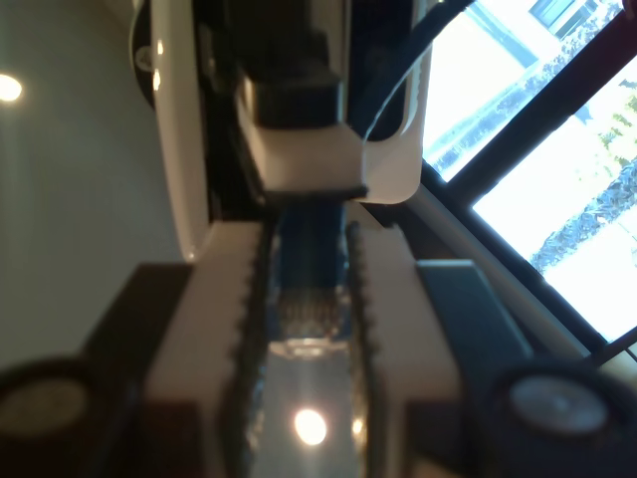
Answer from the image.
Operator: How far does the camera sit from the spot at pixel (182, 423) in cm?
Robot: ~7.1 cm
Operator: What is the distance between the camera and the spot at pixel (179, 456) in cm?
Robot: ~6.6 cm
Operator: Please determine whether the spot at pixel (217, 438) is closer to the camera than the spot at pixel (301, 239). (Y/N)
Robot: Y
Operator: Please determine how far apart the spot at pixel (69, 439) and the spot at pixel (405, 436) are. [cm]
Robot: ~3.7 cm
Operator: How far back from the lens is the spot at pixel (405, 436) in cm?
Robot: ~6.9 cm
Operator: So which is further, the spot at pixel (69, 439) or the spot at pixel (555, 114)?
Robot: the spot at pixel (555, 114)
